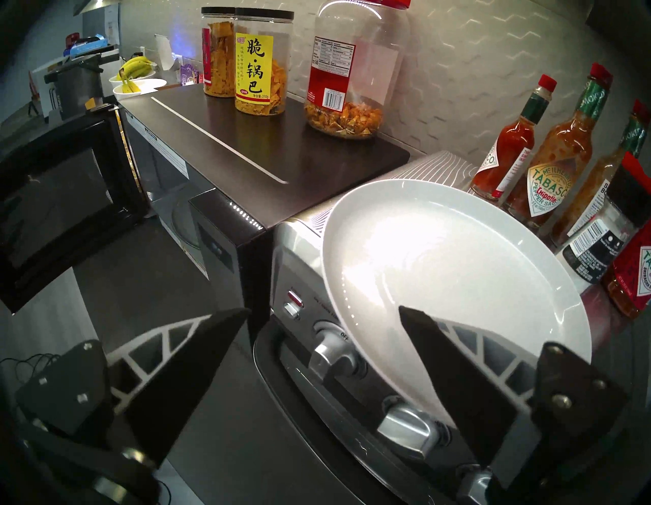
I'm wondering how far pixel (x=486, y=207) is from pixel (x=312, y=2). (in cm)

They're about 54.9 centimeters apart.

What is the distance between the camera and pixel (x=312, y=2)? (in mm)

Looks like 427 millimeters.

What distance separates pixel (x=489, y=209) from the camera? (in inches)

About 7.7 inches from the camera.

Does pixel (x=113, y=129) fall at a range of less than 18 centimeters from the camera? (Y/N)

N

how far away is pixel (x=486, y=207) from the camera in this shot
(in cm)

It's 19.6 centimeters away.

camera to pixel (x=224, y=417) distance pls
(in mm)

The camera is 353 millimeters from pixel (x=224, y=417).

